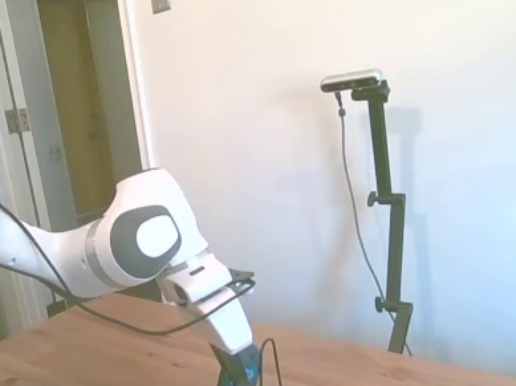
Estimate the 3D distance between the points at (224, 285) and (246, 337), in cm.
6.9
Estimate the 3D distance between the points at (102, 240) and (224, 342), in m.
0.195
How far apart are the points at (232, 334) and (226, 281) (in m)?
0.066
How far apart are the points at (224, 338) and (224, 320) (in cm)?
2.3
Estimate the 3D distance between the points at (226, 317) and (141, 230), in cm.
15.1
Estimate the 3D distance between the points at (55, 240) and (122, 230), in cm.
12.2
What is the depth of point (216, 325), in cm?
63.9
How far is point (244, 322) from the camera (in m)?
0.647
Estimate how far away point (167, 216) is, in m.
0.650
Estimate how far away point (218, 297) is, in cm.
65.0
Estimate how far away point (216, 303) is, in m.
0.646
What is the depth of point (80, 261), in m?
0.641
